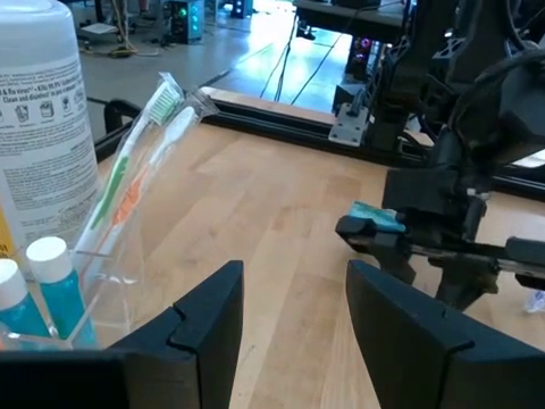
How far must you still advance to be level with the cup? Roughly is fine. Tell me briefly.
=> 17 centimeters from the fingertips.
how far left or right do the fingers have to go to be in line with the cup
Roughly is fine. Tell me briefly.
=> 13 centimeters to the left, roughly.
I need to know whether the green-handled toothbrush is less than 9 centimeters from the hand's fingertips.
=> No.
